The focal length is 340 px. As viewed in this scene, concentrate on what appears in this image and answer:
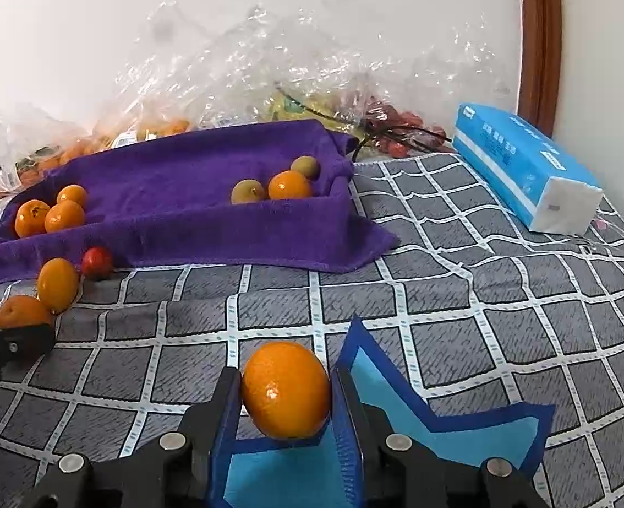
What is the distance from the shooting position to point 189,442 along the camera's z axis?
0.07m

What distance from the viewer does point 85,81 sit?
0.43 metres

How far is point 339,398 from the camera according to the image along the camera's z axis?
9.6 centimetres

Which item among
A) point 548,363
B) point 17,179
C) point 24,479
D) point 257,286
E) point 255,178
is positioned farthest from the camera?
point 17,179

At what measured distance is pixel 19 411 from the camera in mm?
116

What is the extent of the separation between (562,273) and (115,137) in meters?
0.55

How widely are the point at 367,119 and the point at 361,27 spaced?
0.19m

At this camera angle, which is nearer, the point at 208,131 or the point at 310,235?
the point at 310,235

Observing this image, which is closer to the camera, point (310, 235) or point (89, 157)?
point (310, 235)

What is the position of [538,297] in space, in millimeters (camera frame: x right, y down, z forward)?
(134, 21, 165)

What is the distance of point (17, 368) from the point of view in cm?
14.1

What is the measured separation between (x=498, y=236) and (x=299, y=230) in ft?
0.48

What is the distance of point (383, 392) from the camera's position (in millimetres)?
139

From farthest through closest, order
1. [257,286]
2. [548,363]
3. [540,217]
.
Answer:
1. [540,217]
2. [257,286]
3. [548,363]

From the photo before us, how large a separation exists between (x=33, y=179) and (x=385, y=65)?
56.0 cm

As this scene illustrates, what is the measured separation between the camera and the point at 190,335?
16.5 cm

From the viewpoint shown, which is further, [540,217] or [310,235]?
[540,217]

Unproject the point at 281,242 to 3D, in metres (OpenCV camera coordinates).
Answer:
(-0.019, -0.007, 0.212)

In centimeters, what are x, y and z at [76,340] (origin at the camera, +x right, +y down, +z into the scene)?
(-14.4, 5.0, 16.6)

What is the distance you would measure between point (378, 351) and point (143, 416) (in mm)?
116

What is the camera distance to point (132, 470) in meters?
0.06

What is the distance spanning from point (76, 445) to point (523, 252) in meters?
0.29

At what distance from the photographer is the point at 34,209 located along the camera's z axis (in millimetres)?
242
